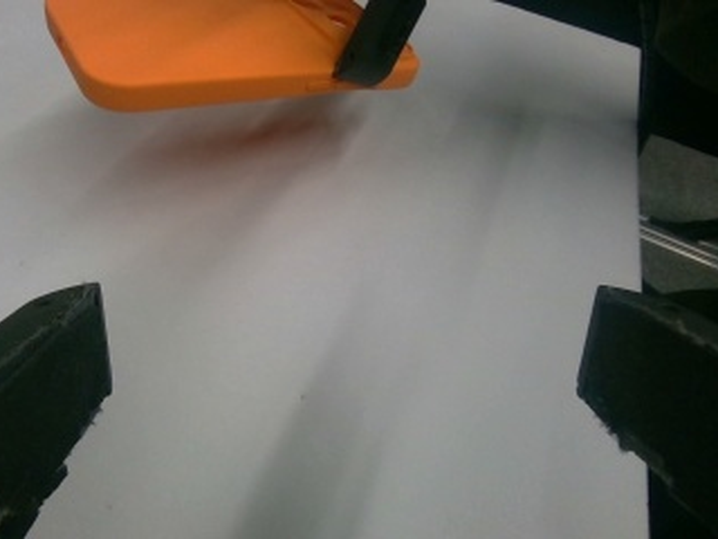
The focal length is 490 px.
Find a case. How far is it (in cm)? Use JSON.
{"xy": [207, 52], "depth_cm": 18.2}
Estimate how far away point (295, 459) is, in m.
0.168
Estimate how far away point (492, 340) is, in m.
0.211
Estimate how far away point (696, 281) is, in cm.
149.4
